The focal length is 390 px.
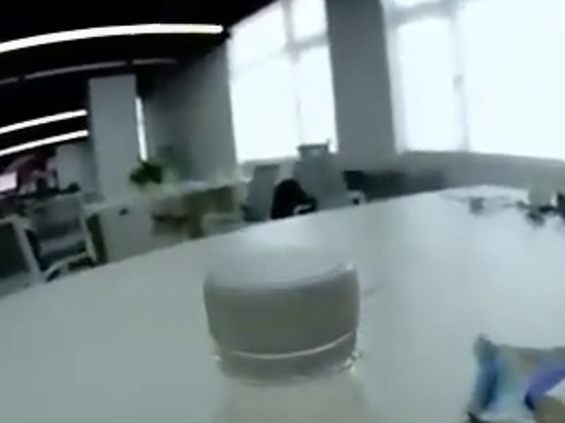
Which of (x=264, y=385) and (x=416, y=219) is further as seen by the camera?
(x=416, y=219)

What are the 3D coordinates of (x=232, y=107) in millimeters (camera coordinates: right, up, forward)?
(-609, 1320, 4760)

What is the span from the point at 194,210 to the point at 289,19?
2.230 m

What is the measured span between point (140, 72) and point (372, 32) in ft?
13.899

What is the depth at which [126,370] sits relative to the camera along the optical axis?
373 millimetres

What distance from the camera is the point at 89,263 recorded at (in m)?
2.724

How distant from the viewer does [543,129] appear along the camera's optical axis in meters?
2.025

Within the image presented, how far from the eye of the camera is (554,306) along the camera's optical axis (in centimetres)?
42.2

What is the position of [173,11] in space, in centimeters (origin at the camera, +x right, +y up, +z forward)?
(-126.8, 247.4, 415.7)

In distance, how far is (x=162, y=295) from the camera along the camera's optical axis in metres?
0.614

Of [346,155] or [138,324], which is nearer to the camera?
[138,324]

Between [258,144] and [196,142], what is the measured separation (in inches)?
57.67

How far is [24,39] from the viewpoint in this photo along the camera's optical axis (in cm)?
293.2

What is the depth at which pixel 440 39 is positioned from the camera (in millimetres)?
2514

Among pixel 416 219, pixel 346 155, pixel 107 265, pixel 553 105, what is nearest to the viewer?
pixel 107 265

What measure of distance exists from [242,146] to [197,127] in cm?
109.4

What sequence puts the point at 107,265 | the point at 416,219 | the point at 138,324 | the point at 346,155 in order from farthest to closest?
1. the point at 346,155
2. the point at 416,219
3. the point at 107,265
4. the point at 138,324

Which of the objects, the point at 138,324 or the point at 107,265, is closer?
the point at 138,324

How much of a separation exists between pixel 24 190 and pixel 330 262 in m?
6.474

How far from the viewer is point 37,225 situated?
2578 mm

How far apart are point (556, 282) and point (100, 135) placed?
584.8 centimetres

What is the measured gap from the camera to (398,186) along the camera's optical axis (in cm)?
296.2

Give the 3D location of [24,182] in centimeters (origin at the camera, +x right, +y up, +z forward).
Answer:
(-398.2, 67.5, 516.3)
